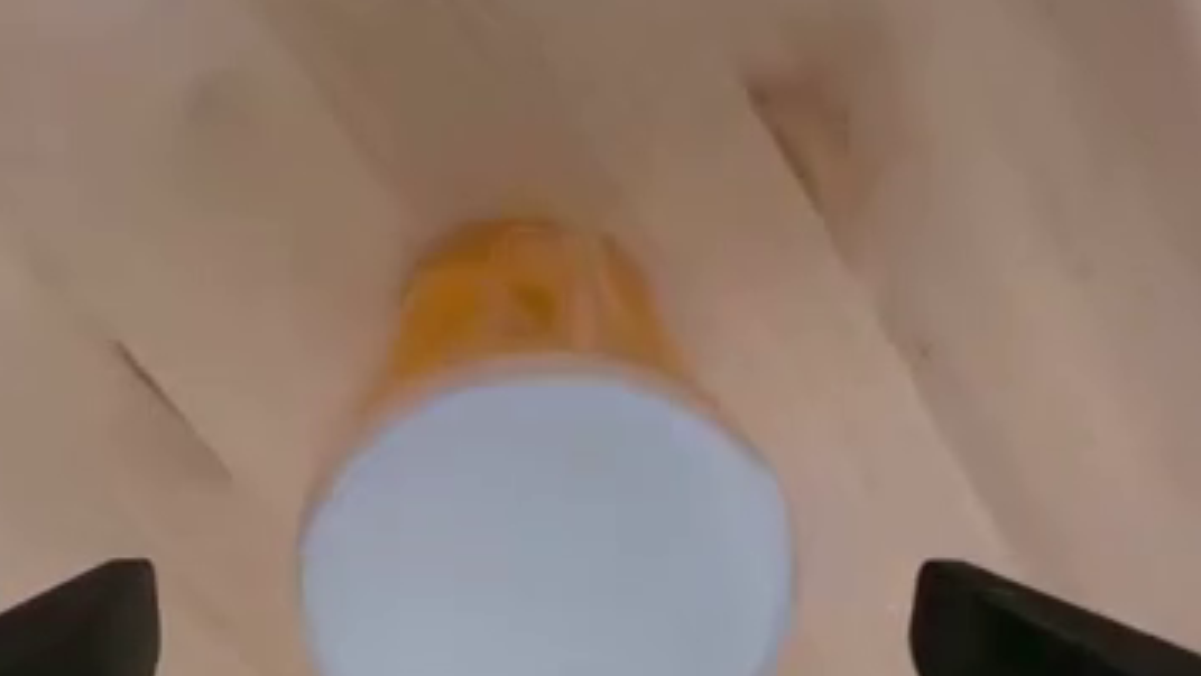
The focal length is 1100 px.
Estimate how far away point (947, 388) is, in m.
0.155
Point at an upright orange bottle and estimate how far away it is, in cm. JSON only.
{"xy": [536, 559], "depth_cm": 9.2}
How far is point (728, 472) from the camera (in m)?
0.090
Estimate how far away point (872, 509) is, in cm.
16.3
